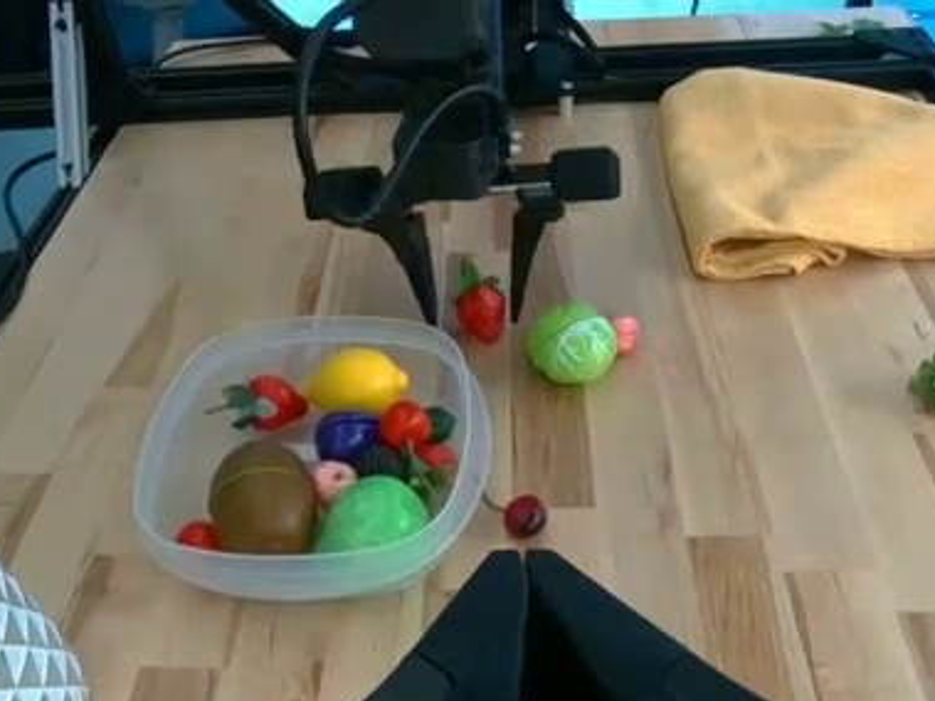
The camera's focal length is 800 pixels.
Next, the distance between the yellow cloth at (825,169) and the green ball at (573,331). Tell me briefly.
Looks like 0.247 meters.
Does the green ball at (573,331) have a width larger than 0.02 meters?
yes
